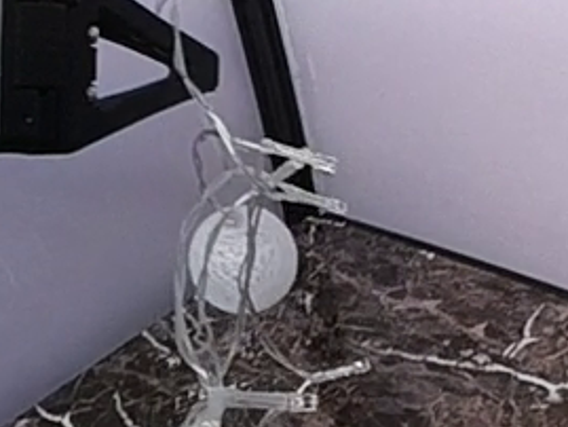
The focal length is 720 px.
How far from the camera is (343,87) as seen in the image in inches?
27.67

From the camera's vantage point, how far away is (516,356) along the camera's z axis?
20.61 inches

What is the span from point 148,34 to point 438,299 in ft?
1.349

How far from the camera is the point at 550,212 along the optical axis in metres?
0.590

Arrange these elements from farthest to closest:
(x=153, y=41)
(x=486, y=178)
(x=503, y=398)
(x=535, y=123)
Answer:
(x=486, y=178) > (x=535, y=123) > (x=503, y=398) > (x=153, y=41)

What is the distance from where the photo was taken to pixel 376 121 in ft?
2.273

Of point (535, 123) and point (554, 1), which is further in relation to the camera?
point (535, 123)

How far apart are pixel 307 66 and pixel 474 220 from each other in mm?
223

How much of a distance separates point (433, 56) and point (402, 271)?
191 mm

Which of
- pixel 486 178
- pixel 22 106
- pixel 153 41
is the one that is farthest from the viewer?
pixel 486 178

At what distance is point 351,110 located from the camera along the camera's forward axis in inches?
27.98

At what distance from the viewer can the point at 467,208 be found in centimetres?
65.6

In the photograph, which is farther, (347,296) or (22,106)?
(347,296)

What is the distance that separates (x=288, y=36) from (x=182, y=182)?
18.3 centimetres

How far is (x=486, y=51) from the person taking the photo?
56.8 cm

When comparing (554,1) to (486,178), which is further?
(486,178)

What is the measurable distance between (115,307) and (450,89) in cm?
36.9

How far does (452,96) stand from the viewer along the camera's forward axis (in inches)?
24.14

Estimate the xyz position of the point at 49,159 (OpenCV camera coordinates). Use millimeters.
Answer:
(-199, -49, 597)

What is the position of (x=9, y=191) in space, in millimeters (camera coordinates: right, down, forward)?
(-227, -22, 574)

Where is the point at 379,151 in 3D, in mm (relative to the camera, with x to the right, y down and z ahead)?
(93, -61, 707)

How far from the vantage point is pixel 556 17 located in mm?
509

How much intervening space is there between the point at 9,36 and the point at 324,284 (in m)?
0.483
